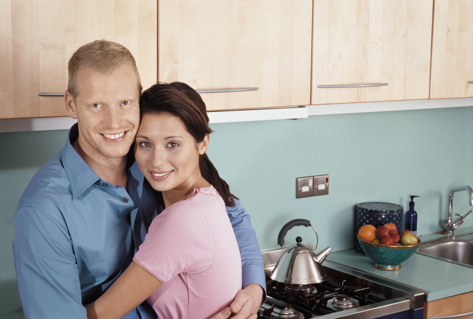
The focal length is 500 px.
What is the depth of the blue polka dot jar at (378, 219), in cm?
244.9
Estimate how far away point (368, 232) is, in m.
2.256
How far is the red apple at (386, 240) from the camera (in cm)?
216.2
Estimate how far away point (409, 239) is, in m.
2.172
